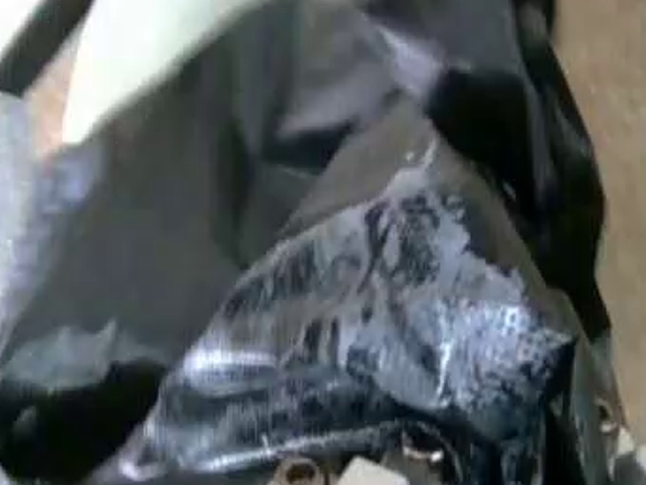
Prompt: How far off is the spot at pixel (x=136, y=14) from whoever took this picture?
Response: approximately 35.4 centimeters

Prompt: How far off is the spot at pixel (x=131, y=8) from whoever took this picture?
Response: approximately 35.1 centimeters

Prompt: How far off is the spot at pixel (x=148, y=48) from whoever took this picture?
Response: approximately 36.2 centimeters

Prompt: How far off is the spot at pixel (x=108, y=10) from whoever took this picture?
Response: approximately 34.6 centimeters

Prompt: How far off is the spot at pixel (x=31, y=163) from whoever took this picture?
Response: approximately 87.3 centimeters

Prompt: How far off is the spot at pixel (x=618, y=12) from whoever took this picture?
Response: approximately 42.8 centimeters

